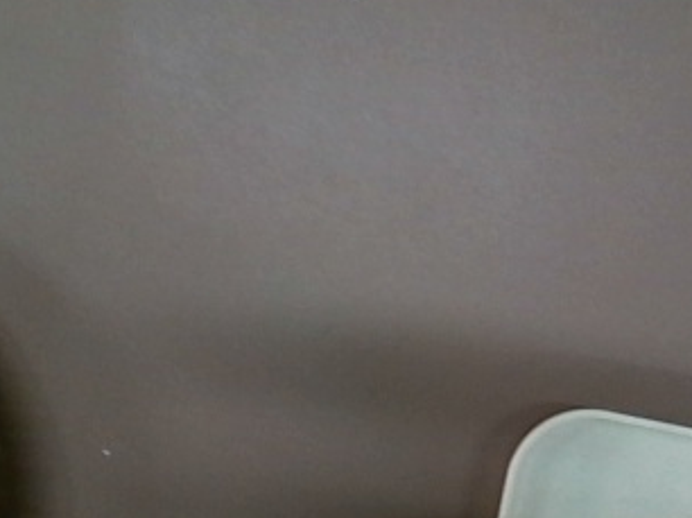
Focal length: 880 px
Query: distance from camera to the spot at x=362, y=283? Answer in a sentence.
Result: The image puts the spot at x=362, y=283 at a depth of 0.370 m.
Query: Report the depth value at the spot at x=105, y=501. Answer in a sentence.
Result: Relative to the camera, the spot at x=105, y=501 sits at a depth of 0.386 m.
Query: Give me the direct distance from the spot at x=571, y=127 to the spot at x=3, y=392. Answer in a sentence.
Result: Taking depth into account, the spot at x=571, y=127 and the spot at x=3, y=392 are 0.270 m apart.
Query: depth of the spot at x=571, y=127
Answer in a sentence.
Result: Relative to the camera, the spot at x=571, y=127 sits at a depth of 0.359 m.
Query: How far is the spot at x=116, y=229 away from the spot at x=496, y=139? Reply in plain English.
Result: Straight-line distance, the spot at x=116, y=229 to the spot at x=496, y=139: 0.166 m.
Query: How far into the scene is the spot at x=593, y=247, counting from the camera? Answer in a sentence.
Result: In this image, the depth of the spot at x=593, y=247 is roughly 0.360 m.
